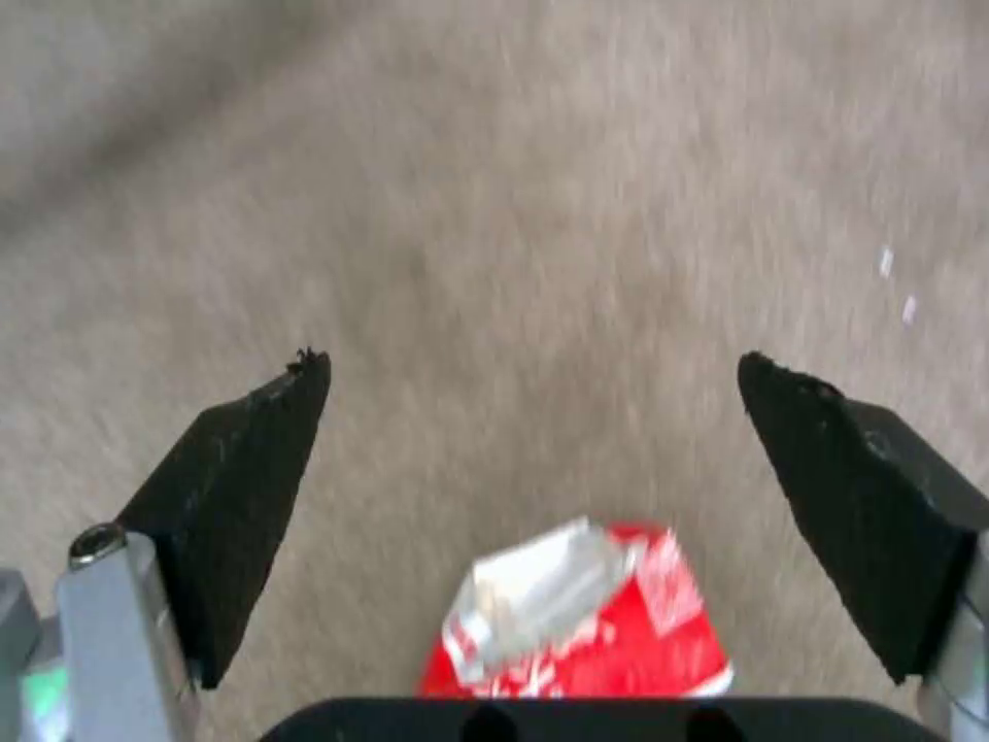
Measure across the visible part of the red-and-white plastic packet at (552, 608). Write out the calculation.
Real size ≈ 13.2 cm
Edge pixels: (451, 608), (704, 608)
Size in pixels = 704 - 451 = 253 px
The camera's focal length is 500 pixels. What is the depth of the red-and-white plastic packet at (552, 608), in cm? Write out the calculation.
Distance = focal length × real size / size in pixels = 500 × 13.2 / 253 = 26.1 cm
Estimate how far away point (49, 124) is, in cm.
38.2
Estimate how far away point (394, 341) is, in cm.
32.4
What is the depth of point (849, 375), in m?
0.324
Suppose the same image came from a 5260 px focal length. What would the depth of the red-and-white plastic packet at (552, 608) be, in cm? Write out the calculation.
Distance = focal length × real size / size in pixels = 5260 × 13.2 / 253 = 274.4 cm
